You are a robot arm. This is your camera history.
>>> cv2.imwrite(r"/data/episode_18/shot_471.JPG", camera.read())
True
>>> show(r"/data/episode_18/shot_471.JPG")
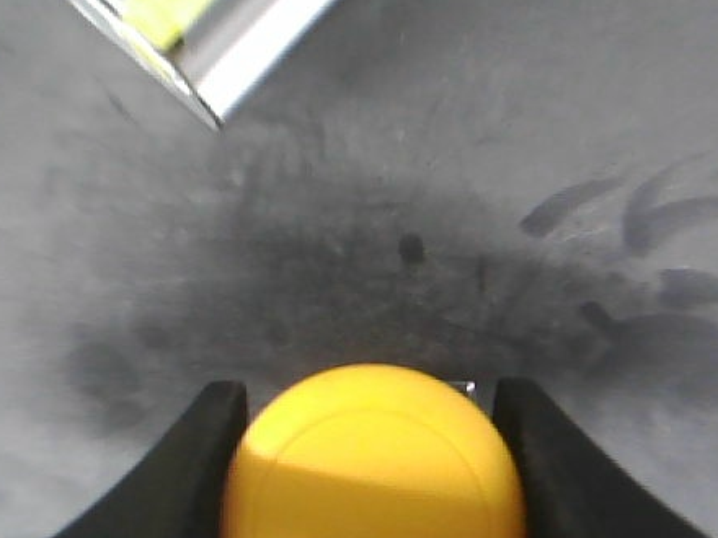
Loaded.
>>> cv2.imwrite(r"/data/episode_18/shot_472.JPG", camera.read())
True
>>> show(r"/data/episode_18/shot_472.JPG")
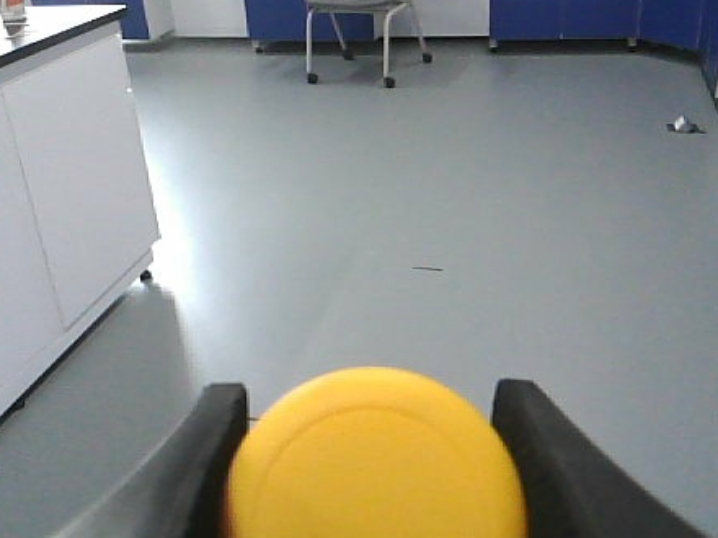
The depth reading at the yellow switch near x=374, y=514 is 3.6 inches.
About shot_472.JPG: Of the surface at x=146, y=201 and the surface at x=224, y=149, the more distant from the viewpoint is the surface at x=224, y=149.
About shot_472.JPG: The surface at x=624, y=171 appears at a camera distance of 113.7 inches.
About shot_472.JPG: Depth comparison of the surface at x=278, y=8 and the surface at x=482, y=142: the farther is the surface at x=278, y=8.
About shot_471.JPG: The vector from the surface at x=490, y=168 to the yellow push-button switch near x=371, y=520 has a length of 4.2 inches.
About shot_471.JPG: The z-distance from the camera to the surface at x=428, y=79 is 7.4 inches.
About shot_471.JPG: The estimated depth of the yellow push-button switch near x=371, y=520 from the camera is 3.8 inches.
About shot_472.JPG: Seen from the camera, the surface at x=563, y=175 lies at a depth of 114.0 inches.
